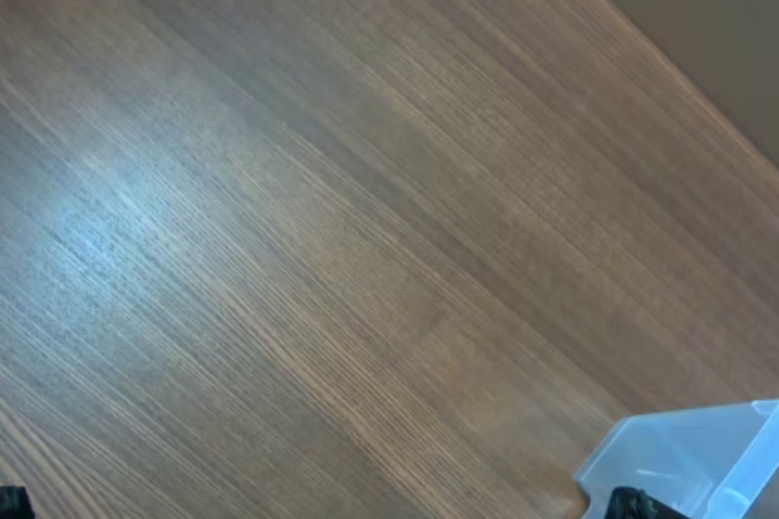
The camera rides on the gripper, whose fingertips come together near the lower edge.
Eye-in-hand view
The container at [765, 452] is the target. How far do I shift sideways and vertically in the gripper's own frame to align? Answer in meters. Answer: right by 0.196 meters; down by 0.099 meters
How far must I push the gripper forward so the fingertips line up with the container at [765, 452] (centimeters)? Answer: approx. 13.4 centimeters
